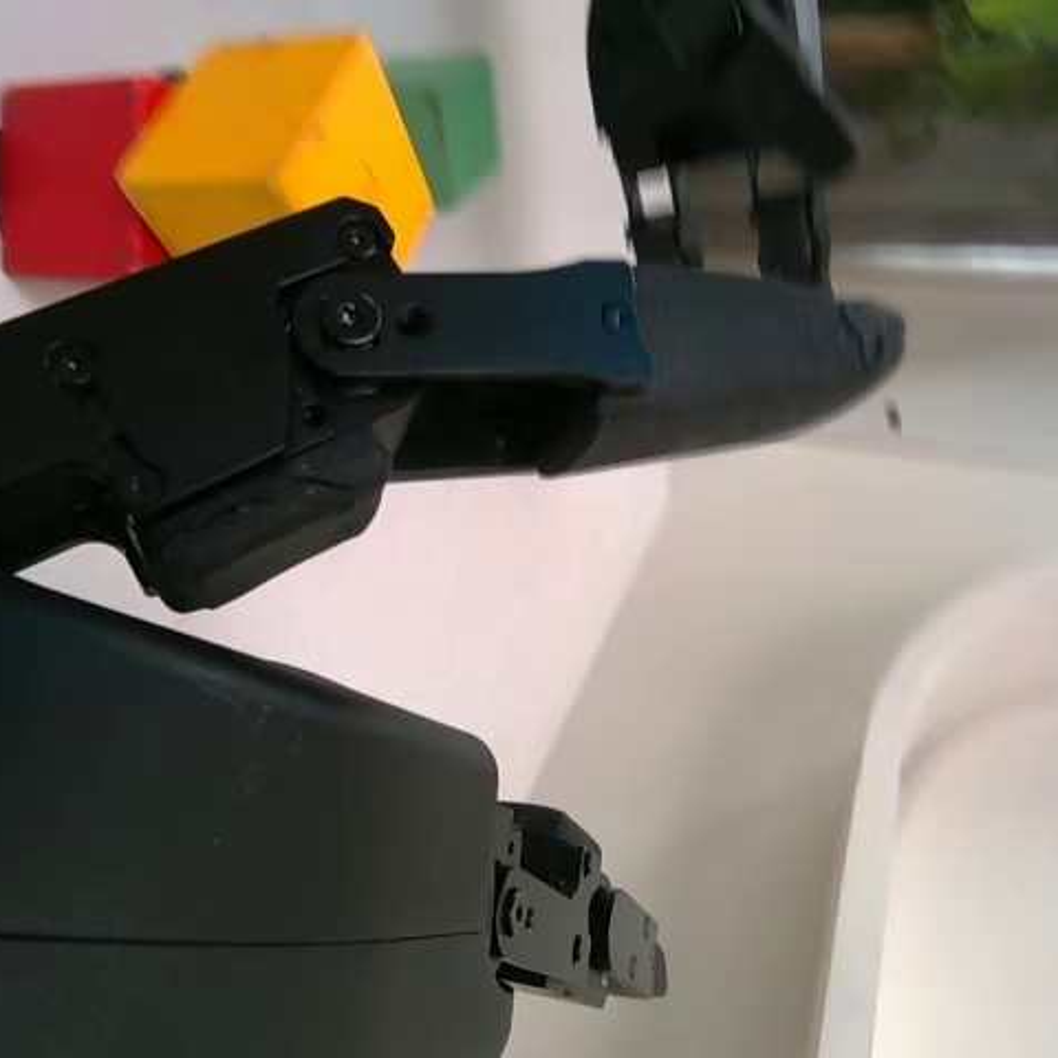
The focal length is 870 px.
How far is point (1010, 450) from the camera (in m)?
1.314
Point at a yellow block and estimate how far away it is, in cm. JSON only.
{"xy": [278, 126], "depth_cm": 18.0}
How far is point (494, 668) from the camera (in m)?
0.617
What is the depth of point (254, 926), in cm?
6.8
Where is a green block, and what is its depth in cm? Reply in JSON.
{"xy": [444, 93], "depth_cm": 32.5}
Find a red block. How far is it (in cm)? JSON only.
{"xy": [71, 225], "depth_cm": 20.8}
